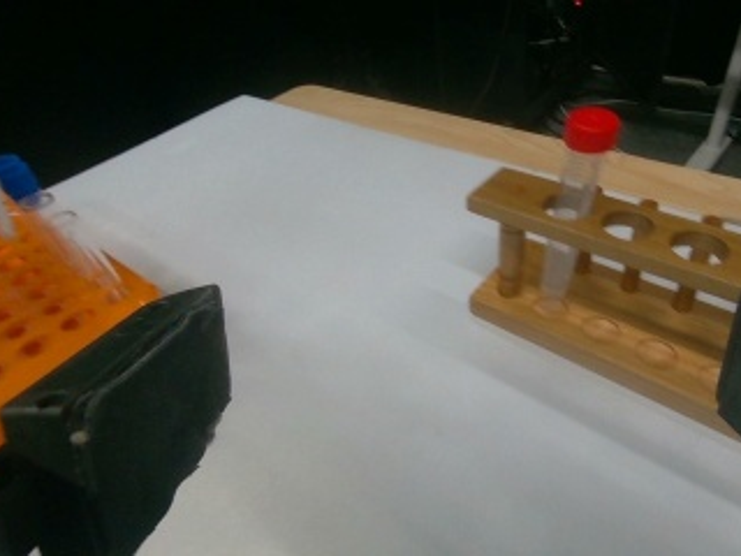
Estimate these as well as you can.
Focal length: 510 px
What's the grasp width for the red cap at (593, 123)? 0.02 metres
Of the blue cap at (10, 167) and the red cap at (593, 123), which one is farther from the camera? The blue cap
